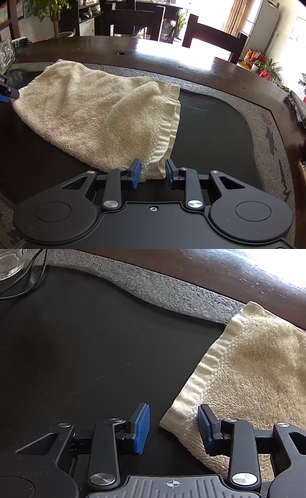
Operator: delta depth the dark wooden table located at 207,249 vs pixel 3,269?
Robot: 65 mm.
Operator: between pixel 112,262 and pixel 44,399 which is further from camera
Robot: Pixel 112,262.
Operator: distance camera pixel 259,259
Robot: 296 mm.
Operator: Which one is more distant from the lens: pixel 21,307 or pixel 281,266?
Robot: Pixel 281,266.
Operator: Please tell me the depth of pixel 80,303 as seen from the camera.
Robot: 223 mm.
